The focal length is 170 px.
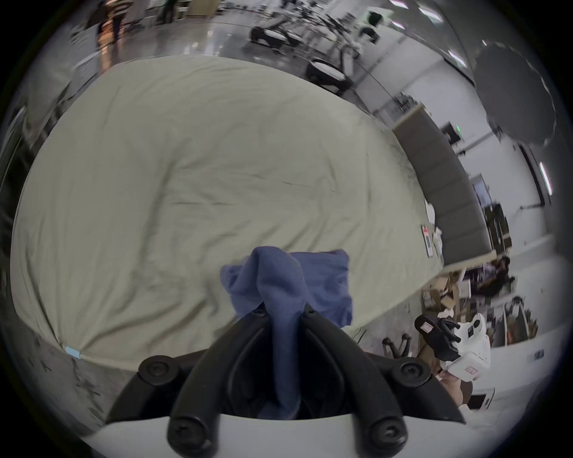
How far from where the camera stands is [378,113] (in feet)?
6.983

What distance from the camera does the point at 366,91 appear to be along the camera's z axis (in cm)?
221.0

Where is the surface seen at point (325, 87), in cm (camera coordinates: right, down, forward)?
(55.8, -208.3, 185.9)

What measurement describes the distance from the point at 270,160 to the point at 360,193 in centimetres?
31.4

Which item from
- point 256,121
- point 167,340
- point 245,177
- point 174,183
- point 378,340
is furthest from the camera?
point 378,340

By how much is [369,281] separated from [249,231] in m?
0.346

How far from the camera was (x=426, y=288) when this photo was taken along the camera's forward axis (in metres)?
1.500

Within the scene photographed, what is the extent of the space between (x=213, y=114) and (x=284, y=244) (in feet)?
1.332

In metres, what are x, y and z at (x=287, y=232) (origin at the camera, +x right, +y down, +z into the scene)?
(0.001, 0.005, 0.357)

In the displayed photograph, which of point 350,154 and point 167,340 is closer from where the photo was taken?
point 167,340

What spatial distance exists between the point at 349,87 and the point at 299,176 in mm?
2569

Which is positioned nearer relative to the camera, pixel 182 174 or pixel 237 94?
pixel 182 174

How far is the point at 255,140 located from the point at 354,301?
0.485m

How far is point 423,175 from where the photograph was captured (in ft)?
2.856

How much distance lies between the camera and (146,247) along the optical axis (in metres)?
0.228

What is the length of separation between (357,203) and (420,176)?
853 millimetres

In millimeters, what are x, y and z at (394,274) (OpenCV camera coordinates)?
(361, 152, 486)

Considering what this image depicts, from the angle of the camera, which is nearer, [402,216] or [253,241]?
[253,241]

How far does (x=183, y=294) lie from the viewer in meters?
0.235

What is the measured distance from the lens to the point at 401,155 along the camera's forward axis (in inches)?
36.28

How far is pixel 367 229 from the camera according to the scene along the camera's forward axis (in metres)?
0.482

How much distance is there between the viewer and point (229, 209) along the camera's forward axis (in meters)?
0.318

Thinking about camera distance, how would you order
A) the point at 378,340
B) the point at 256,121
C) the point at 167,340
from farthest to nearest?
the point at 378,340 > the point at 256,121 > the point at 167,340
